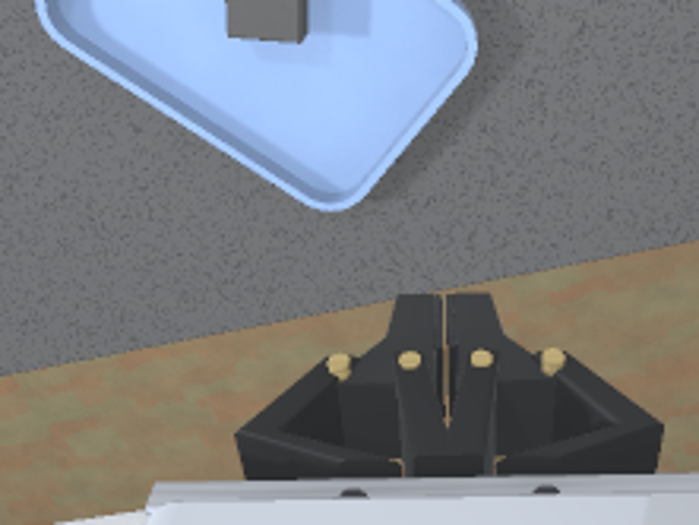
Given the tray located at [172, 26] and the point at [26, 147], return the one farther from the camera. -> the point at [26, 147]
Given the point at [83, 251] and the point at [204, 409], return the one farther from the camera. -> the point at [204, 409]
Given the point at [501, 166] and the point at [52, 504], return the one farther from the camera. -> the point at [52, 504]
Given the point at [450, 20] and the point at [96, 222], return the one farther from the camera. -> the point at [96, 222]
How far is the point at [450, 20] from the tray located at [172, 26], in millimeters? -> 96 millimeters
